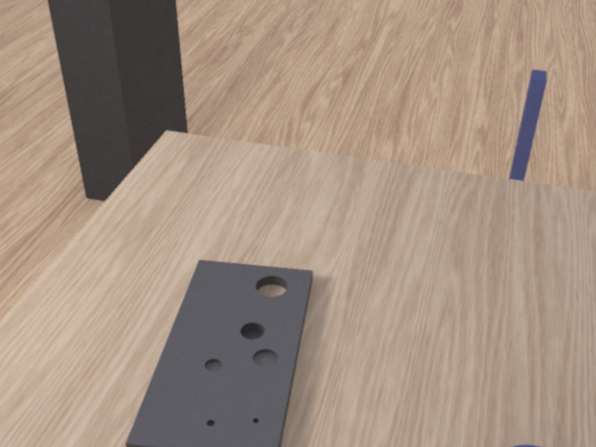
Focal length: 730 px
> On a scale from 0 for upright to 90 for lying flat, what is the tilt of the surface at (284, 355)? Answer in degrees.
90
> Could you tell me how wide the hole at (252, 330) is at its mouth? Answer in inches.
0.8
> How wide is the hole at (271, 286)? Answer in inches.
1.2
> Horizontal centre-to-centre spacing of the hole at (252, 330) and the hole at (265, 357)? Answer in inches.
1.3
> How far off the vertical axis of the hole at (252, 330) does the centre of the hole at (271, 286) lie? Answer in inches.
2.4
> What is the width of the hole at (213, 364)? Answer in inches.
0.5
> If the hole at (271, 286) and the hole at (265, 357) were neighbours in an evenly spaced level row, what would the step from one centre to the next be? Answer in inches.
3.6
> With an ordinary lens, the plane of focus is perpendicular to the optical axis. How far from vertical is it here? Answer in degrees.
35
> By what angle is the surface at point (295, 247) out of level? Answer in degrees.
0
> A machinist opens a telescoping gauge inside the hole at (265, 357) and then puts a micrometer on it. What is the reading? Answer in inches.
0.8
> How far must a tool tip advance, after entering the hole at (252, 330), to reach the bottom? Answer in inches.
0.4
